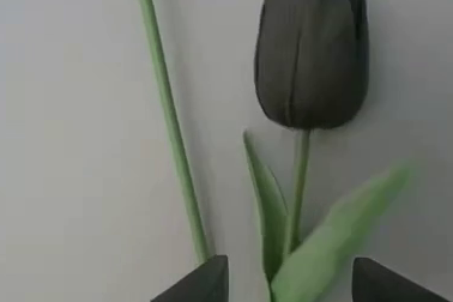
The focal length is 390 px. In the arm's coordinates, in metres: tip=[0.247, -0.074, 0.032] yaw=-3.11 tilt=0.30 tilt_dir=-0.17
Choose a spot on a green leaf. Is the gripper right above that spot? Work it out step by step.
Green leaf: pixel (270, 200)
Going straight down, the gripper lands at: (312, 231)
Offset right in the picture: about -0.019 m
Offset up in the picture: about 0.007 m
Picture right, in the arm's axes = (cos(yaw), sin(yaw)) = (cos(-3.11), sin(-3.11)) = (-1.000, -0.032)
Picture up, in the arm's axes = (-sin(yaw), cos(yaw)) = (0.032, -1.000)
Move = offset right * picture right + offset up * picture up = -0.019 * (-1.000, -0.032) + 0.007 * (0.032, -1.000) = (0.019, -0.006) m
Goal = tip + move = (0.247, -0.074) + (0.019, -0.006) = (0.266, -0.080) m
Length of the move = sqrt(0.019^2 + (-0.006)^2) = 0.01992 m
Lined up (within 0.02 m)? 0.01992 < 0.02, so yes
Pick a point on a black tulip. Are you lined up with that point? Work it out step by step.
Black tulip: pixel (312, 50)
Going straight down, the gripper lands at: (312, 231)
Offset right in the picture: about 0.000 m
Offset up in the picture: about 0.059 m
Picture right, in the arm's axes = (cos(yaw), sin(yaw)) = (cos(-3.11), sin(-3.11)) = (-1.000, -0.032)
Picture up, in the arm's axes = (-sin(yaw), cos(yaw)) = (0.032, -1.000)
Move = offset right * picture right + offset up * picture up = 0.000 * (-1.000, -0.032) + 0.059 * (0.032, -1.000) = (0.002, -0.059) m
Goal = tip + move = (0.247, -0.074) + (0.002, -0.059) = (0.249, -0.133) m
Length of the move = sqrt(0.002^2 + (-0.059)^2) = 0.059 m
Lined up (within 0.02 m)? 0.059 >= 0.02, so no
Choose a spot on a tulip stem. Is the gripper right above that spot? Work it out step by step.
Tulip stem: pixel (304, 139)
Going straight down, the gripper lands at: (312, 231)
Offset right in the picture: about -0.006 m
Offset up in the picture: about 0.030 m
Picture right, in the arm's axes = (cos(yaw), sin(yaw)) = (cos(-3.11), sin(-3.11)) = (-1.000, -0.032)
Picture up, in the arm's axes = (-sin(yaw), cos(yaw)) = (0.032, -1.000)
Move = offset right * picture right + offset up * picture up = -0.006 * (-1.000, -0.032) + 0.030 * (0.032, -1.000) = (0.007, -0.030) m
Goal = tip + move = (0.247, -0.074) + (0.007, -0.030) = (0.254, -0.104) m
Length of the move = sqrt(0.007^2 + (-0.030)^2) = 0.031 m
Lined up (within 0.02 m)? 0.031 >= 0.02, so no
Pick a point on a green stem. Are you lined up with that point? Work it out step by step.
Green stem: pixel (157, 38)
Going straight down, the gripper lands at: (312, 231)
Offset right in the picture: about -0.066 m
Offset up in the picture: about 0.067 m
Picture right, in the arm's axes = (cos(yaw), sin(yaw)) = (cos(-3.11), sin(-3.11)) = (-1.000, -0.032)
Picture up, in the arm's axes = (-sin(yaw), cos(yaw)) = (0.032, -1.000)
Move = offset right * picture right + offset up * picture up = -0.066 * (-1.000, -0.032) + 0.067 * (0.032, -1.000) = (0.068, -0.065) m
Goal = tip + move = (0.247, -0.074) + (0.068, -0.065) = (0.315, -0.139) m
Length of the move = sqrt(0.068^2 + (-0.065)^2) = 0.094 m
Lined up (within 0.02 m)? 0.094 >= 0.02, so no
